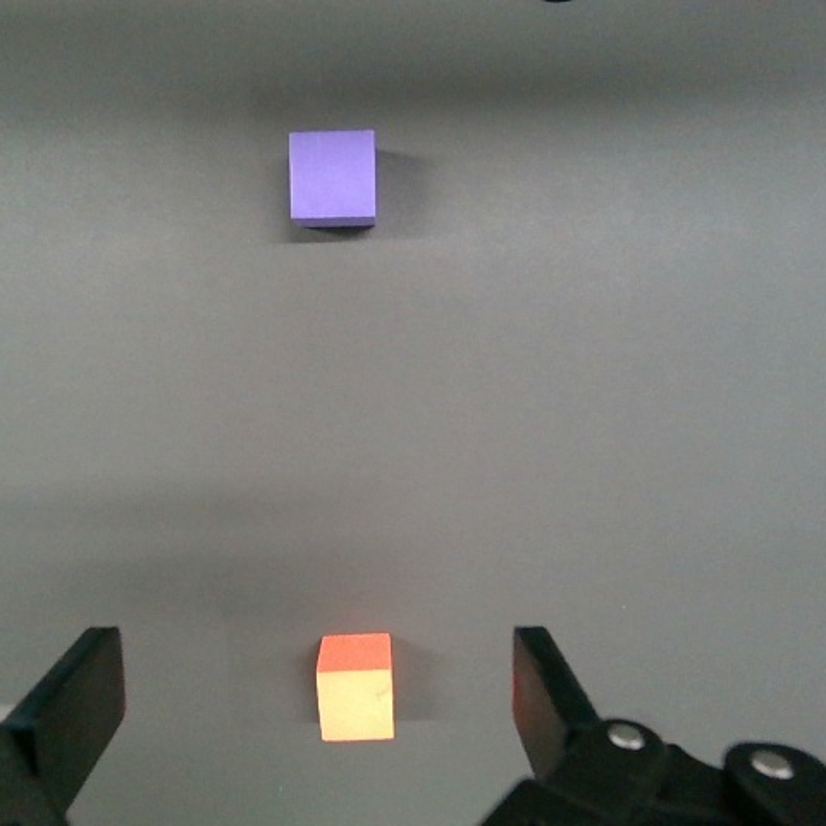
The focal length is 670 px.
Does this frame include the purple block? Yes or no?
yes
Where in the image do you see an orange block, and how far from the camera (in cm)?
x=355, y=684, 54.4 centimeters
